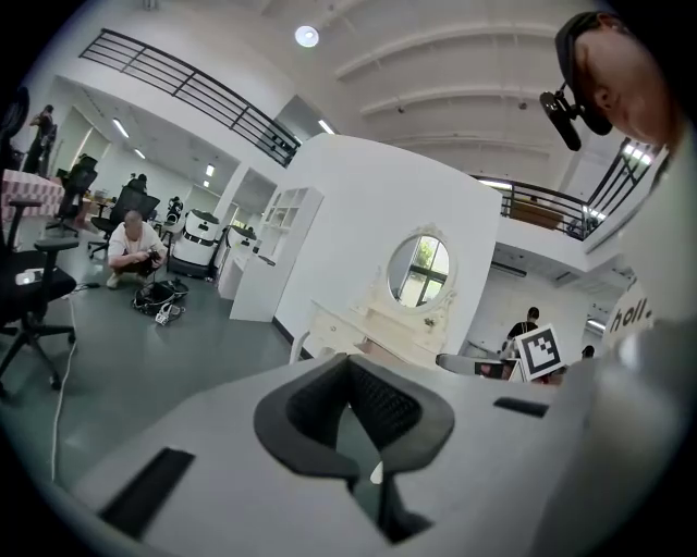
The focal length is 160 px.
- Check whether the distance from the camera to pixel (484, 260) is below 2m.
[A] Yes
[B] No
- [A] Yes
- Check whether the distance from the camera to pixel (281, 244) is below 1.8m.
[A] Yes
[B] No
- [B] No
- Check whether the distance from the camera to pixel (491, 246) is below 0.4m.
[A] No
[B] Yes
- [A] No
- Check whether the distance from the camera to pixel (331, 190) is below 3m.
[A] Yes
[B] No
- [A] Yes
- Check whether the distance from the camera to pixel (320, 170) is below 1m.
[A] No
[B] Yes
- [A] No
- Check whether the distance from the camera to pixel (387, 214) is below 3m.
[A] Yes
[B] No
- [A] Yes
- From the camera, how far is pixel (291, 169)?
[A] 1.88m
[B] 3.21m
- [B] 3.21m
